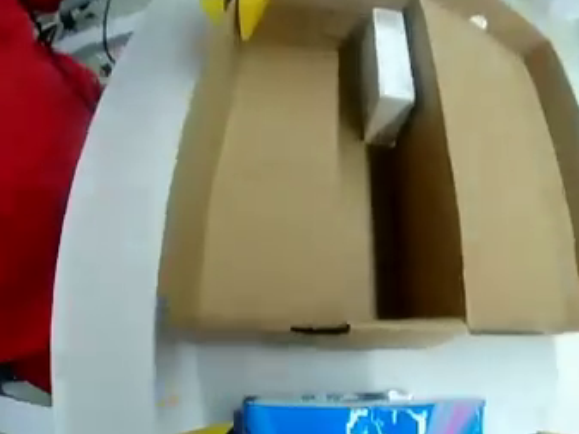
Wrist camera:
**Question:** I want to know how far the surface at (327, 271) is from the camera. Roughly is fine.
**Answer:** The surface at (327, 271) lies at roughly 10 in from the camera.

**Question:** What is the distance between the camera and the surface at (298, 292)? Roughly is fine.
**Answer:** The distance between the lens and the surface at (298, 292) is 10 in.

**Question:** Compute the depth of the surface at (560, 367) in camera coordinates. Roughly is fine.
**Answer:** From the viewpoint of this photo, the surface at (560, 367) is 9 in away.

**Question:** Which is more close to camera, the surface at (500, 374) or the surface at (174, 271)?
**Answer:** Comparing how far the surface at (500, 374) and the surface at (174, 271) are from the camera, the nearer is the surface at (174, 271).

**Question:** Would the surface at (93, 385) be more than 5 in from the camera in this shot? Write 1 for yes and 0 for no.
**Answer:** 1

